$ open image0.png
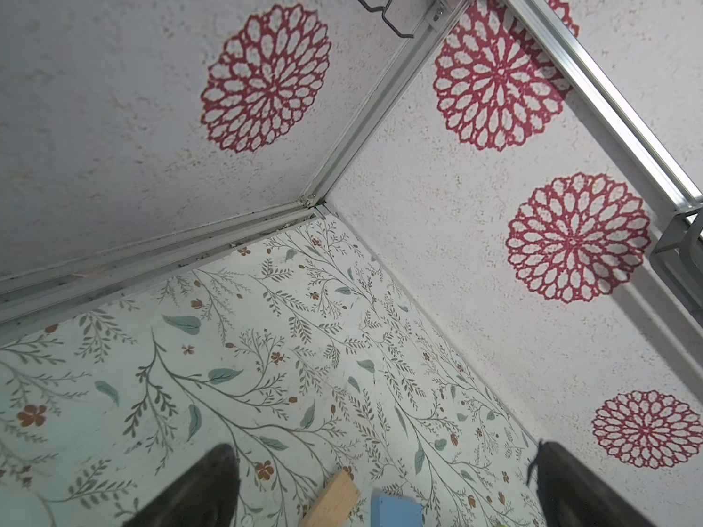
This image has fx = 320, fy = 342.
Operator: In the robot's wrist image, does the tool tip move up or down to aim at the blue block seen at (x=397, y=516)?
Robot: down
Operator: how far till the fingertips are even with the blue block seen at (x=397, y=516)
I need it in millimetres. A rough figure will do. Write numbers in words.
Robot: one hundred thirty millimetres
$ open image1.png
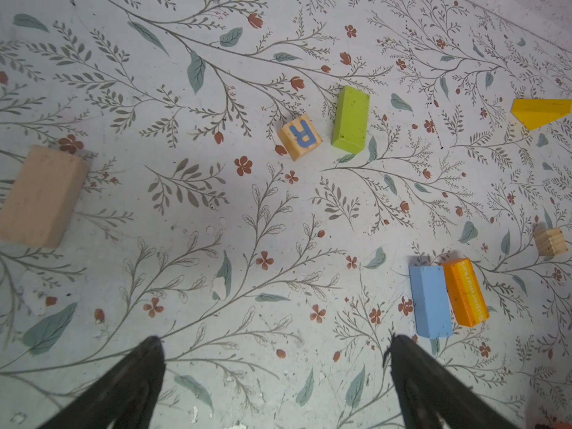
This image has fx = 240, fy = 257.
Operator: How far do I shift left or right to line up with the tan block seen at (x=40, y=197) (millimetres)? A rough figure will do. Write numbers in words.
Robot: left one hundred fifty-two millimetres
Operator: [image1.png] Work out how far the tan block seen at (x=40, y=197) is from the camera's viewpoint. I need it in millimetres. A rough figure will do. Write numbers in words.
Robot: one hundred fifty-five millimetres
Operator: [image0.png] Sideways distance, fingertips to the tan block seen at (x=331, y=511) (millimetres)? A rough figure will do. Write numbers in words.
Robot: left fifty-one millimetres
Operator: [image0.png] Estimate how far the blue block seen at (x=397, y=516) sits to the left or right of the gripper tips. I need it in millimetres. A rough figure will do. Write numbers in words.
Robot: right ten millimetres
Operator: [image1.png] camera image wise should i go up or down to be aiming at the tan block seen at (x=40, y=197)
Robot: up
